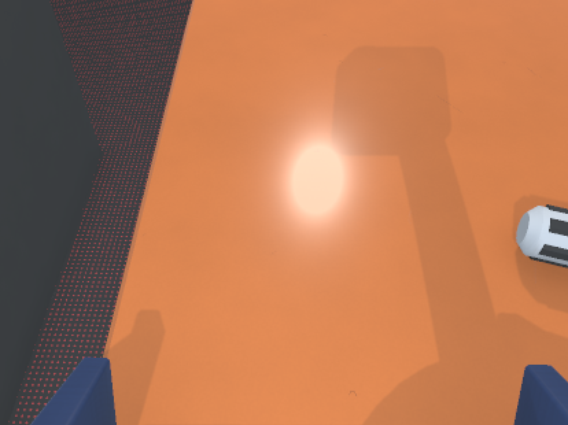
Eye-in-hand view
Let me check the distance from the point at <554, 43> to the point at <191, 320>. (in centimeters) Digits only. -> 22.4
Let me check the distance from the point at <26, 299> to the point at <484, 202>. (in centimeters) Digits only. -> 78.0
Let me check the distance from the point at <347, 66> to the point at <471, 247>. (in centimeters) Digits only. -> 10.7
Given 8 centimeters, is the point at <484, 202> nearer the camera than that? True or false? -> False
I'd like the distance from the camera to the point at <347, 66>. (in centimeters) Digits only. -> 23.2
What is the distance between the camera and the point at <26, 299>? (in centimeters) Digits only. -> 77.9
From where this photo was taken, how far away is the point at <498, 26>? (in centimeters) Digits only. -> 25.8
